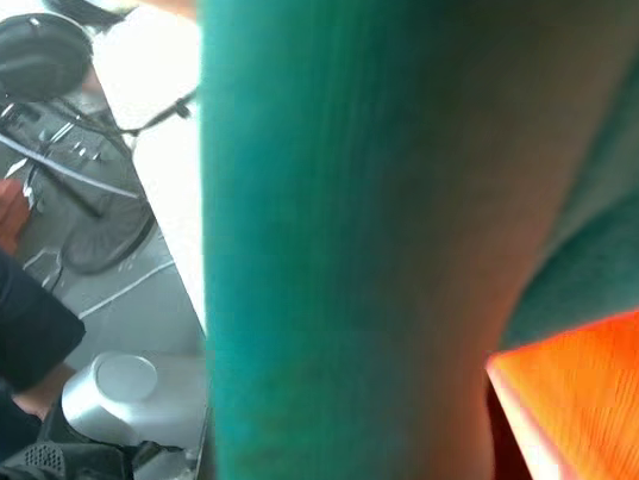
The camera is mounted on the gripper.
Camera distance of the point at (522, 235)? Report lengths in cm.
Its depth is about 7.8 centimetres.
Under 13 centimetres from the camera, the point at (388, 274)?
yep
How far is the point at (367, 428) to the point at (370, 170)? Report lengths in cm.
Somewhere around 3.7 centimetres.
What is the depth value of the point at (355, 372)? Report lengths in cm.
It's roughly 6.9 centimetres from the lens.
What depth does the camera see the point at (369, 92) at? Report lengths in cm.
Estimated at 6.0 centimetres.
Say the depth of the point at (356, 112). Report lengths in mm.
It's roughly 62 millimetres from the lens.
